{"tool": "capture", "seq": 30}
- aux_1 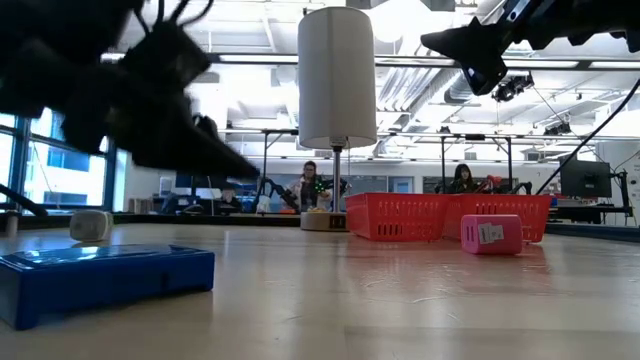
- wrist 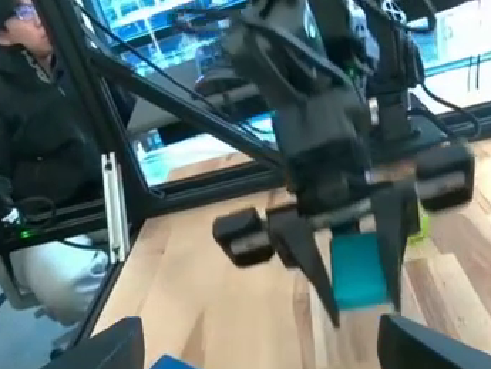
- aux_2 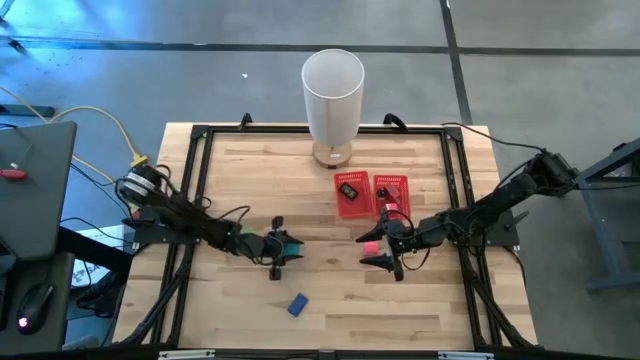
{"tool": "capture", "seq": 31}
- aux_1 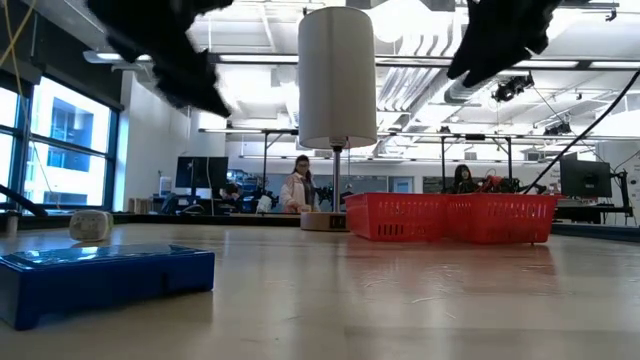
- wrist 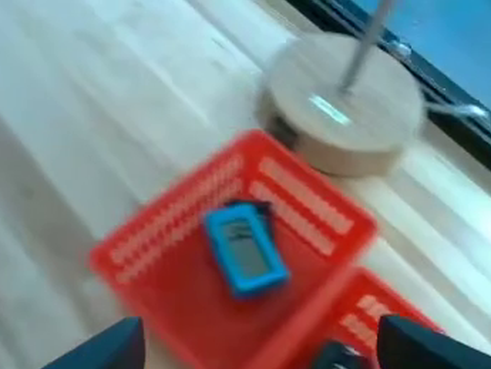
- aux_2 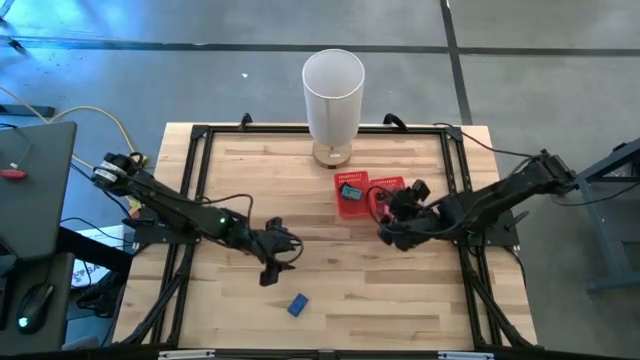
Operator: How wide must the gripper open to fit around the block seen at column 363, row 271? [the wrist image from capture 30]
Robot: ~1.3 inches.
